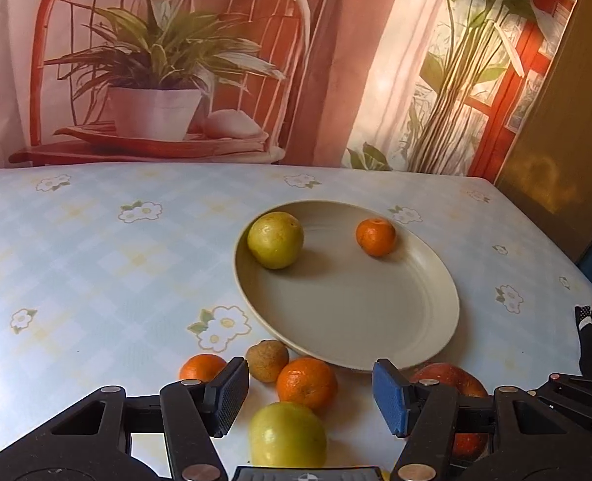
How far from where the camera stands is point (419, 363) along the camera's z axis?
0.797ft

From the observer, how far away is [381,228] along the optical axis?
0.340 m

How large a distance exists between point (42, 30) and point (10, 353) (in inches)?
17.03

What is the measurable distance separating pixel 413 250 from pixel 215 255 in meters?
0.193

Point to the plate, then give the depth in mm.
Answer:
[365, 305], 302 mm

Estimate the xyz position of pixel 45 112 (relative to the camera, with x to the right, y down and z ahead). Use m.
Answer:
(-0.380, -0.205, 0.438)

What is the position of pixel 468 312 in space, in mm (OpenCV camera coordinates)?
(169, 68, 325)

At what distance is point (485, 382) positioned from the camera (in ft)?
0.856

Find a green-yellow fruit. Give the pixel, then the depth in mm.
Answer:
(288, 435), 163 mm

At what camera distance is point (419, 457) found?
6.0 centimetres

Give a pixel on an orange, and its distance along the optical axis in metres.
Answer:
(307, 382), 0.203 metres

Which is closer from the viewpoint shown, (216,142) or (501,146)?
(216,142)

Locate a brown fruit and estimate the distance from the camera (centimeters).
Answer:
(267, 360), 22.0 centimeters

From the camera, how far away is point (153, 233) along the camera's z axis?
32.8 centimetres

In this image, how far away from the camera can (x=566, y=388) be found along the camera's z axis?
0.594ft

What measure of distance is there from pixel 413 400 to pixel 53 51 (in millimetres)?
572

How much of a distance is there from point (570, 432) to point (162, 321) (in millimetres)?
255

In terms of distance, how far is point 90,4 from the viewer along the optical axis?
14.04 inches

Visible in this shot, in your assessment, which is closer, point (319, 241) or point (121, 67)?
point (319, 241)

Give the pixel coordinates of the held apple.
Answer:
(443,379)

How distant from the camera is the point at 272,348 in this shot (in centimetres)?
22.5
